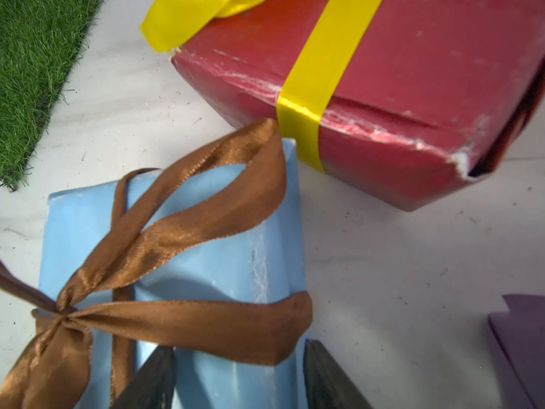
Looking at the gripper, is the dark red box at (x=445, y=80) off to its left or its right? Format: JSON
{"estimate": "right"}
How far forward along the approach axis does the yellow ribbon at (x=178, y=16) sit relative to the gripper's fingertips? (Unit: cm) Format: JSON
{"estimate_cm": 7.0}
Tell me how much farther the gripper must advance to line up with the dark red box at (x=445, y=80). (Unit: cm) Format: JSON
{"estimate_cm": 2.5}
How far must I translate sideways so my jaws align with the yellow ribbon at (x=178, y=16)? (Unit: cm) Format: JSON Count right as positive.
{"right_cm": -2.7}
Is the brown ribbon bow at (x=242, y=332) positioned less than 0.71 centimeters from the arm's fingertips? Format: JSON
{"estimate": false}
